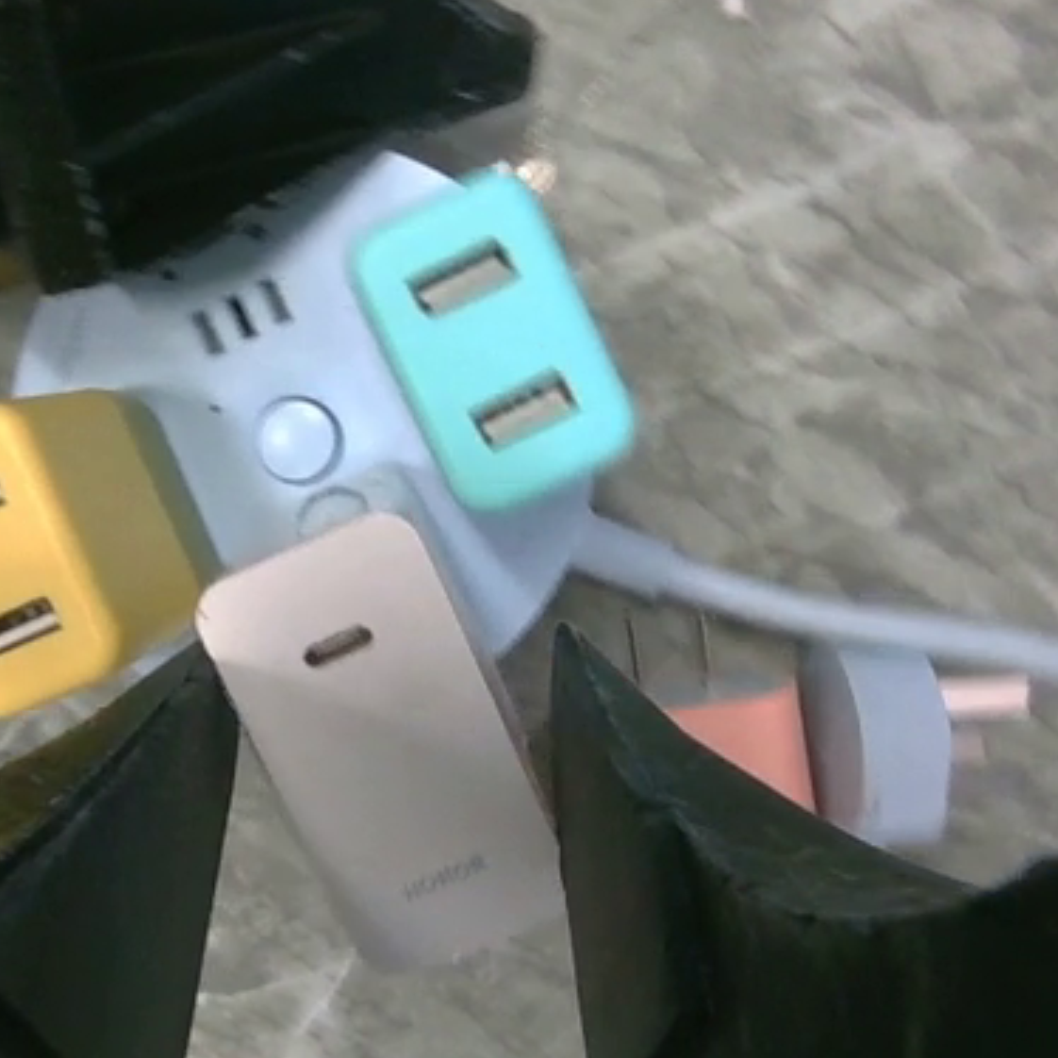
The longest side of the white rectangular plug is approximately six centimetres.
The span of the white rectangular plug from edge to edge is three centimetres.
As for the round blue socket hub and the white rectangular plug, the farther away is the round blue socket hub.
